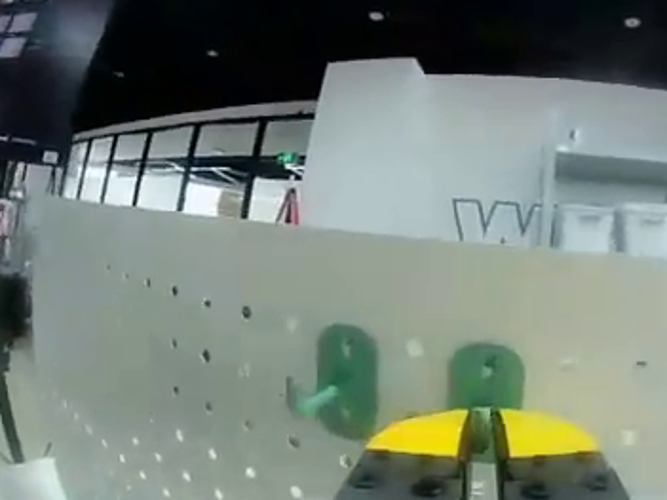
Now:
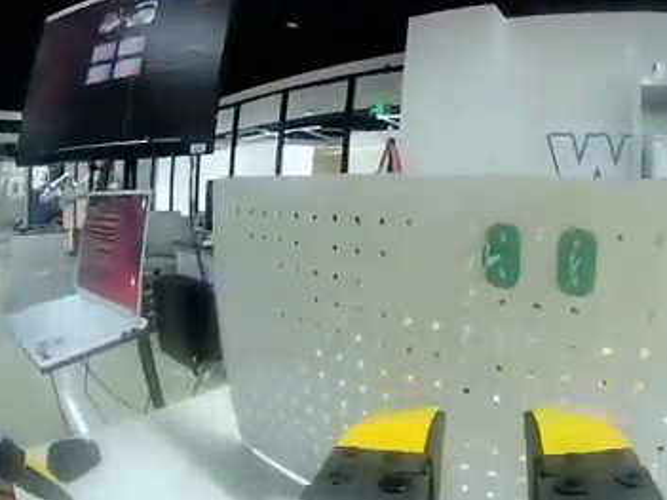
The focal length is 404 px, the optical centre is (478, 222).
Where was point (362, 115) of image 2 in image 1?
[269, 161]
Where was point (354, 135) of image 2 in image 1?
[258, 182]
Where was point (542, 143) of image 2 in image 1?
[447, 208]
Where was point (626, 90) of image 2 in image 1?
[541, 157]
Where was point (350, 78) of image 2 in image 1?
[261, 121]
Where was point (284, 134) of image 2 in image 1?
[190, 170]
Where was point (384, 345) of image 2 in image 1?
[192, 479]
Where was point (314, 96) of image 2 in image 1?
[225, 134]
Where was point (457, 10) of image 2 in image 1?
[376, 60]
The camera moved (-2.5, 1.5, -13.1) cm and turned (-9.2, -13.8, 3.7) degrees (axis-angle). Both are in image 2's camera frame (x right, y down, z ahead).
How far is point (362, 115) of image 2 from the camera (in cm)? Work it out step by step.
Match in image 1: (269, 161)
Lens distortion: too large to triangulate
Depth by eye ≈ 400.5 cm
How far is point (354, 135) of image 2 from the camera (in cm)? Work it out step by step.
Match in image 1: (258, 182)
Lens distortion: too large to triangulate
Depth by eye ≈ 406.0 cm
